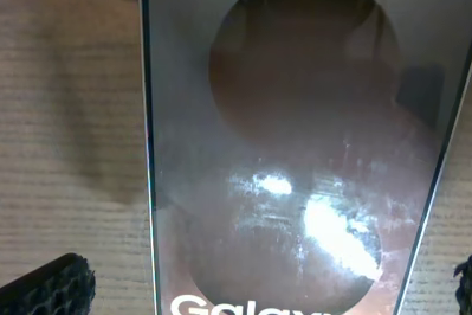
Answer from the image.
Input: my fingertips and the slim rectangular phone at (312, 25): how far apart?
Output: 2.4 in
